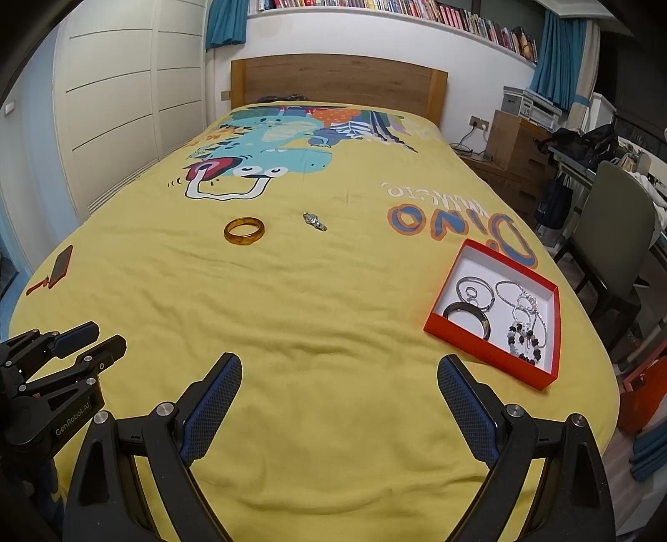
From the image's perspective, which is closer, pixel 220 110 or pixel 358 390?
pixel 358 390

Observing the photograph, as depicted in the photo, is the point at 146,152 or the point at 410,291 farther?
the point at 146,152

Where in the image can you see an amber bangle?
[245,232]

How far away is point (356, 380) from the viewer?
262 mm

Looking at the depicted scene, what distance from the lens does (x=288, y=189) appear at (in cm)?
56.1

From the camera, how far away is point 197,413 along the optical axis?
0.067 metres

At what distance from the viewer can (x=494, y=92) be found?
1266 millimetres

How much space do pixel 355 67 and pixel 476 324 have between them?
1.828 m

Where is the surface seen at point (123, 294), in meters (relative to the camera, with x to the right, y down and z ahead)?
(-0.363, 0.016, 0.319)

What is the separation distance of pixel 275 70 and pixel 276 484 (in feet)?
6.882

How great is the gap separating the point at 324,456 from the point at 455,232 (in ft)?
1.506

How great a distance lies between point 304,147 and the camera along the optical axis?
0.846m

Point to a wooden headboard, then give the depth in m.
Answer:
(338, 81), 1.377 m

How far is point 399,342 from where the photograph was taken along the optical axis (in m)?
0.303

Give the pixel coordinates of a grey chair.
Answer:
[617,234]

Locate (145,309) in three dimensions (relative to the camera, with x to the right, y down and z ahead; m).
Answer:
(-0.294, 0.037, 0.306)

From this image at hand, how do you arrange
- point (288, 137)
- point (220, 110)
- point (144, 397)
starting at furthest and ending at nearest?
point (220, 110), point (288, 137), point (144, 397)

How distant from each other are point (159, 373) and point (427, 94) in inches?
79.50

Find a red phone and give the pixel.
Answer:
[61,267]

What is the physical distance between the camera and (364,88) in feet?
4.592

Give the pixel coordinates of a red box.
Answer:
[492, 346]

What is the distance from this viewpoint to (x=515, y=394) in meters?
0.242

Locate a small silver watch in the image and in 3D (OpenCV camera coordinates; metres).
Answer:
(315, 221), at (-0.045, -0.118, 0.471)
